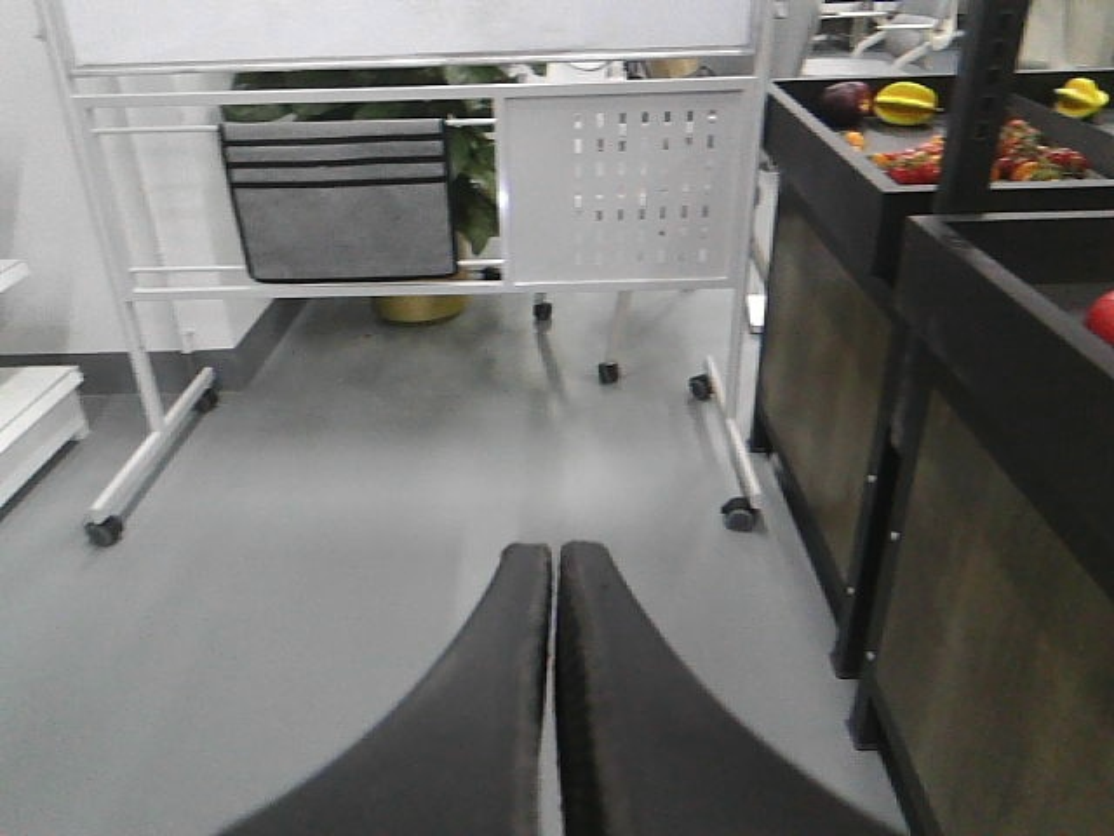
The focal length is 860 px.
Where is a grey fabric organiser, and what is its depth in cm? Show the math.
Location: (342, 201)
Edge pixels: (233, 202), (447, 198)
Span in pixels = sqrt((447 - 233)^2 + (202 - 198)^2) = 214 px
Physical span ≈ 40.3 cm
Depth = focal length * physical span / span in pixels = 860 * 40.3 / 214 = 162.0 cm
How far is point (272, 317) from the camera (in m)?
2.475
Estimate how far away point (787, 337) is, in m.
1.601
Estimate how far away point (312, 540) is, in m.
1.666
